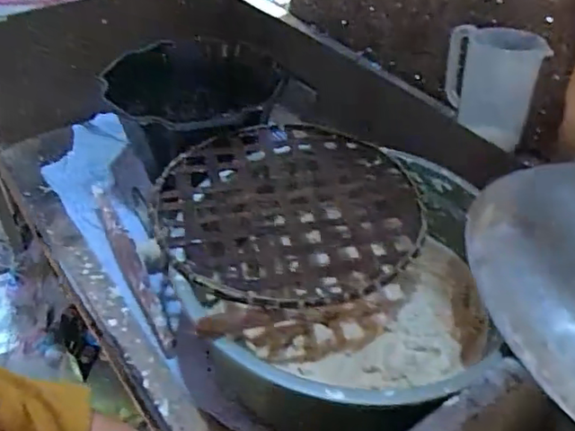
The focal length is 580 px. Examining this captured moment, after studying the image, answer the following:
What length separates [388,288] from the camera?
0.74m

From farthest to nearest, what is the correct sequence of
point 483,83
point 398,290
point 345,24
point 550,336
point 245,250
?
point 345,24
point 483,83
point 398,290
point 245,250
point 550,336

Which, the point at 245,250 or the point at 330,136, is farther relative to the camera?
the point at 330,136

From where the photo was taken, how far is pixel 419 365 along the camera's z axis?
0.67 m

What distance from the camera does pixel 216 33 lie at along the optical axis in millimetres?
1126

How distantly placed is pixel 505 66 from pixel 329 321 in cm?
49.3

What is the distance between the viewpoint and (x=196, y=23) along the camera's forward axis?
1.14 m

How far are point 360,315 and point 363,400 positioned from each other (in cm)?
20.1

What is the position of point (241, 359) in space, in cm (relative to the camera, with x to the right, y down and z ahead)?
(-4.4, 13.8, 55.9)

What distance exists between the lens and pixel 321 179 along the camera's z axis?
78.6 centimetres

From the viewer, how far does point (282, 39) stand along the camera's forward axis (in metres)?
1.13

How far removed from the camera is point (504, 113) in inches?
38.58

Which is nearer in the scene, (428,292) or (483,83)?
(428,292)

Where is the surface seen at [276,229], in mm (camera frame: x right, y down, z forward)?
(-14, 17, 711)

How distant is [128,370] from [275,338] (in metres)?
0.21

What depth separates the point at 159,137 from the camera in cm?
83.5

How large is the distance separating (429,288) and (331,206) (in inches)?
6.55

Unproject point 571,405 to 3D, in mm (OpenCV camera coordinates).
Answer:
(256, 171, 525)

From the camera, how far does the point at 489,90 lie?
95.1 centimetres

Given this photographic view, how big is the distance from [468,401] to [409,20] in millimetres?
820

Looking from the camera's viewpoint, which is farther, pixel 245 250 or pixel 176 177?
pixel 176 177

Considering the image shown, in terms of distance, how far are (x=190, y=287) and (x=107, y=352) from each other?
0.802ft

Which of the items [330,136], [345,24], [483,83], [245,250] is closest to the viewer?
[245,250]
